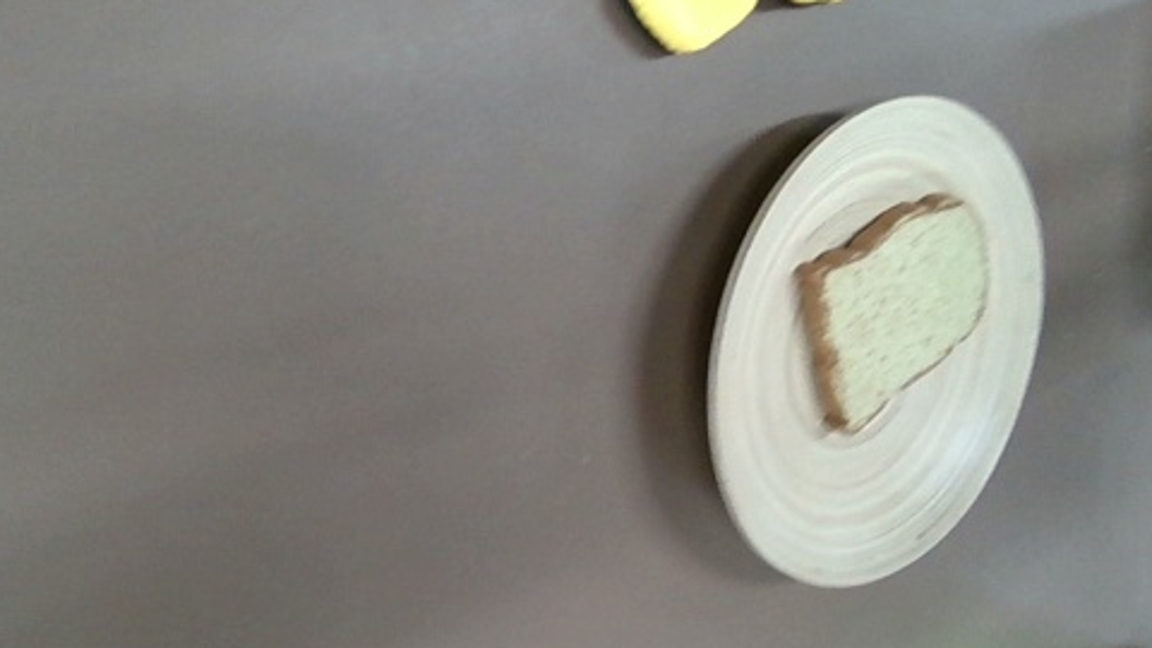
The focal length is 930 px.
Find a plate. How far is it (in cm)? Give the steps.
Pixel: (838, 510)
Edge pixels: (796, 576), (954, 103)
Span in the image = √((954 - 796)² + (576 - 103)²) = 499 px
True span ≈ 29.4 cm
Depth = focal length × true span / span in the image = 930 × 29.4 / 499 = 54.8 cm
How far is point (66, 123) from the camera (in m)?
0.342
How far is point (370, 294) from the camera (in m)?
0.422
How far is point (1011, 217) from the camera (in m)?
0.594
